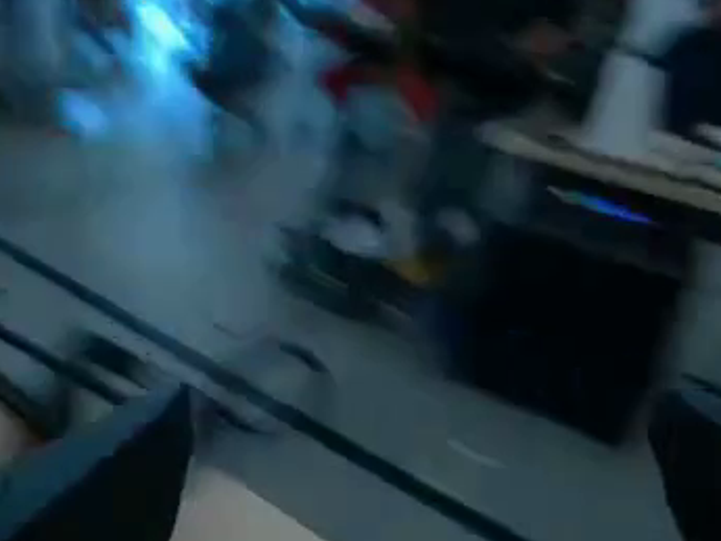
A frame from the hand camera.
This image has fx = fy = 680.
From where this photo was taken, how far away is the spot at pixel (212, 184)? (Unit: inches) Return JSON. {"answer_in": 136.7}
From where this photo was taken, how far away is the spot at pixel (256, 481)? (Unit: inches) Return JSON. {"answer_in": 66.8}
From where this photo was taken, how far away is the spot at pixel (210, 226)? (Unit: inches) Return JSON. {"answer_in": 121.8}
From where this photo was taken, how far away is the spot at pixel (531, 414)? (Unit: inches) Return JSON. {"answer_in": 86.1}
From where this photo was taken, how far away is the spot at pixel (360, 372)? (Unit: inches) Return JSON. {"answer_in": 88.4}
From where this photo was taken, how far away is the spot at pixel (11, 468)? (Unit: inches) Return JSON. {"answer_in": 2.9}
